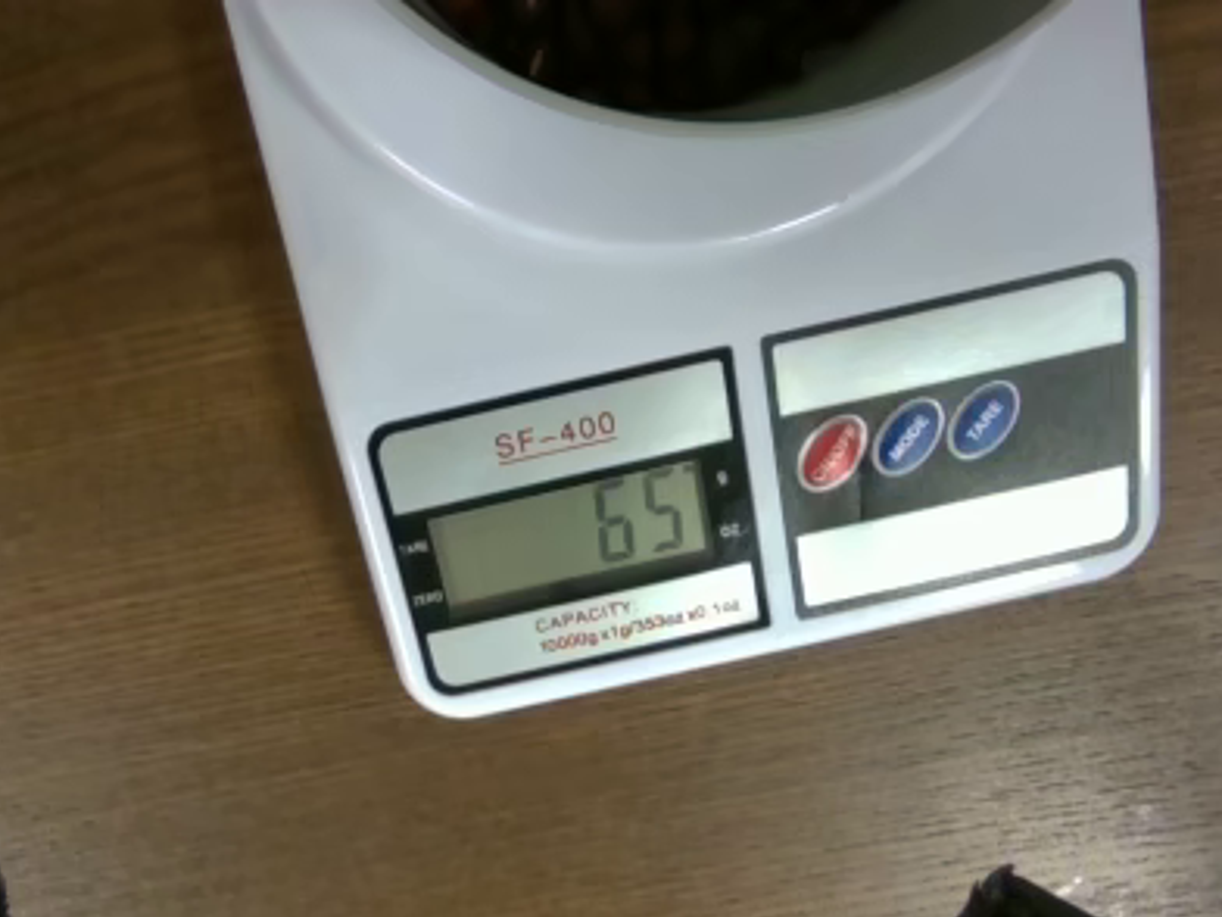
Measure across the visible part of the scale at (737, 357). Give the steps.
Real size: about 15.4 cm
Opposite edges: (316, 358), (1154, 358)
Size in pixels = 1154 - 316 = 838 px
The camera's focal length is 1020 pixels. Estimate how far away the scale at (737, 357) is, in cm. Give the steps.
Distance from the camera = focal length * real size / size in pixels = 1020 * 15.4 / 838 = 18.7 cm
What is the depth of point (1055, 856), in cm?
22.7
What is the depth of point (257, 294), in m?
0.20
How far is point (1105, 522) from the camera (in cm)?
19.5
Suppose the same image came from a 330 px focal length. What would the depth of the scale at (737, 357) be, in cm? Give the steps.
Distance from the camera = focal length * real size / size in pixels = 330 * 15.4 / 838 = 6.1 cm
